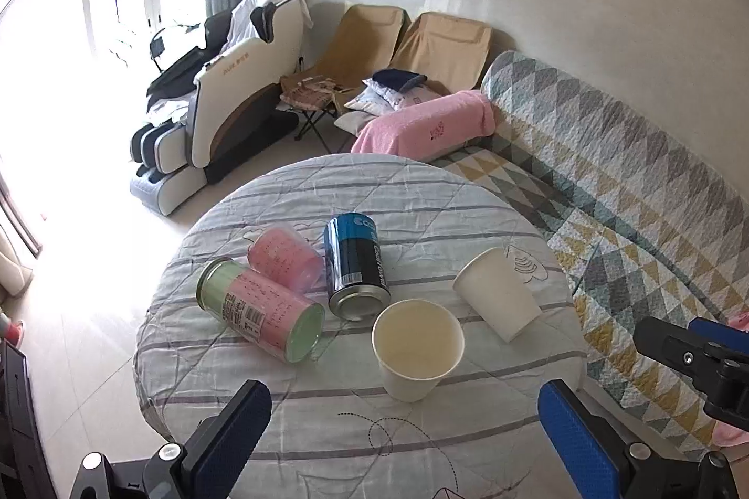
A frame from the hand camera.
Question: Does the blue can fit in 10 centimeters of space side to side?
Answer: Yes.

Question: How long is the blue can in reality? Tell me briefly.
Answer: Probably 12.2 centimeters.

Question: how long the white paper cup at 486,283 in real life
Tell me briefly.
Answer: I'd guess 8.9 centimeters.

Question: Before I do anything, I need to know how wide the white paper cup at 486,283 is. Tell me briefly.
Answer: About 5.9 centimeters across.

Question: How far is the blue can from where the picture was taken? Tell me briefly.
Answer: Somewhere near 31.5 centimeters.

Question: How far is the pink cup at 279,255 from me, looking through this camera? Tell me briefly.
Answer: 33.3 centimeters.

